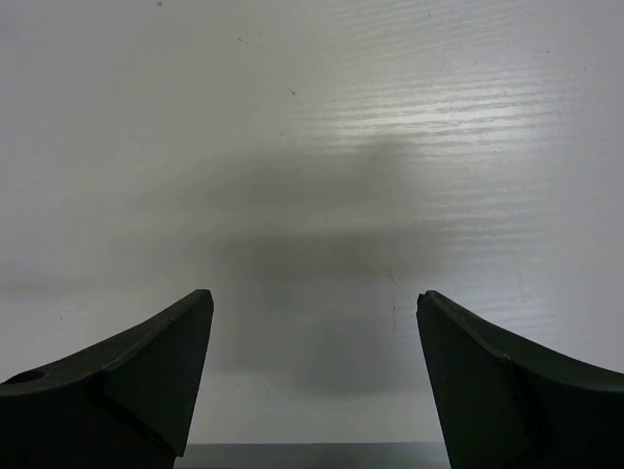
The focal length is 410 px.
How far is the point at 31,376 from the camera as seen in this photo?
75 mm

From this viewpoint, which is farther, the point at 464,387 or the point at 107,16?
the point at 107,16

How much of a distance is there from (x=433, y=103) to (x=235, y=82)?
94mm

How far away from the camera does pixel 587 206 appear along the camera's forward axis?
0.600 ft

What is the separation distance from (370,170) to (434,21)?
0.071 m

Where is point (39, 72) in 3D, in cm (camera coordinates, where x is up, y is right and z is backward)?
(8.4, -14.1, -21.3)

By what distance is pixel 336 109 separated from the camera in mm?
193

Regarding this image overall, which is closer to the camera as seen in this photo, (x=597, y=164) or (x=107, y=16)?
(x=597, y=164)

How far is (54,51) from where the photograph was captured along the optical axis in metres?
0.209

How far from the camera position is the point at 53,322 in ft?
0.787

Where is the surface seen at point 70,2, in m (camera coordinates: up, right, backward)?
(0.114, -0.120, -0.203)

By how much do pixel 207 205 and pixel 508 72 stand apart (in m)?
0.156

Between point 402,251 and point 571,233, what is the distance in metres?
0.078

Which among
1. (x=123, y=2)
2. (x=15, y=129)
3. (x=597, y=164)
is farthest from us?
(x=15, y=129)

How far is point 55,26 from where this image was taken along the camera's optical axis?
0.679 ft

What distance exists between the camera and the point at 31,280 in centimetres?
23.7

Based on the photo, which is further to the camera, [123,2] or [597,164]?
[123,2]

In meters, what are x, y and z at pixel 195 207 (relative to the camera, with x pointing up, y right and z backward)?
(0.014, -0.060, -0.213)

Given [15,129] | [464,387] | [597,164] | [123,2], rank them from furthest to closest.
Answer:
[15,129] > [123,2] > [597,164] > [464,387]

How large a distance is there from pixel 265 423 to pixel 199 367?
0.116m

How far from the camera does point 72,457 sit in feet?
0.216

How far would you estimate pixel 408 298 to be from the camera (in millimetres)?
204

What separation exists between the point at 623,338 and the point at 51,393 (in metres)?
0.231
